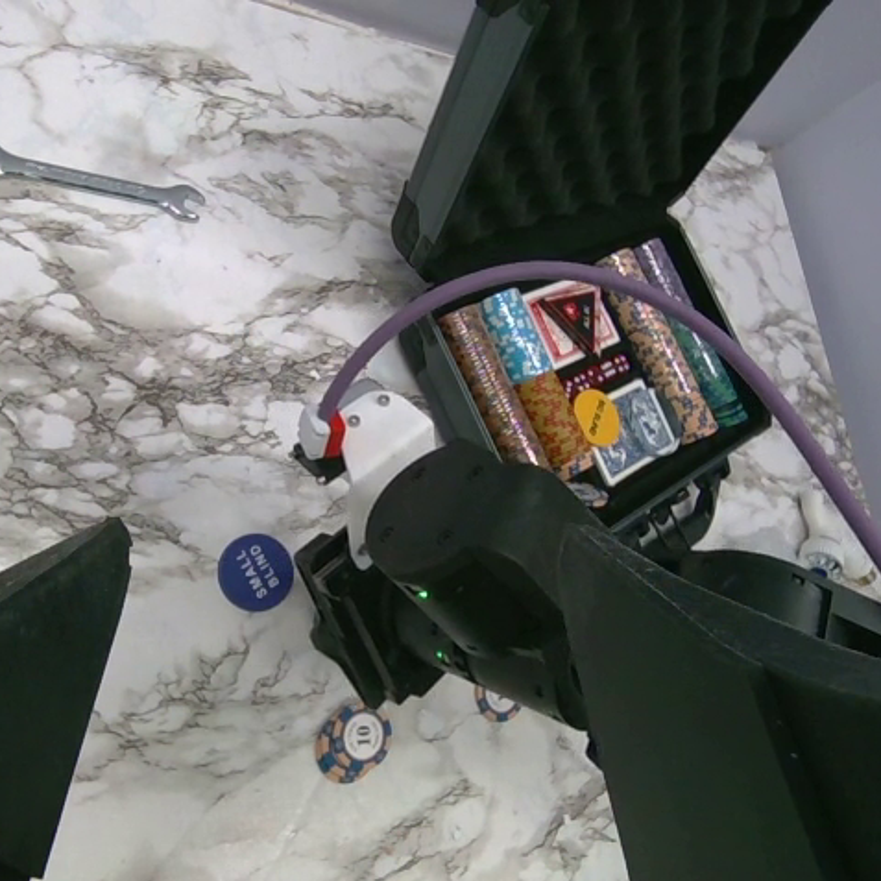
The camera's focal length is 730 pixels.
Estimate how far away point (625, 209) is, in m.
0.614
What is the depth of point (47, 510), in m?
0.400
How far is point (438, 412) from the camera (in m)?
0.533
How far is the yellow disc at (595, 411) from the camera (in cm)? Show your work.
Real span ≈ 4.7 cm
Endpoints: (586, 390), (610, 444)
Apparent span = √((610 − 586)² + (444 − 390)²) = 59 px
Distance from the camera = focal length × real span ÷ apparent span = 730 × 4.7 ÷ 59 = 58.2 cm
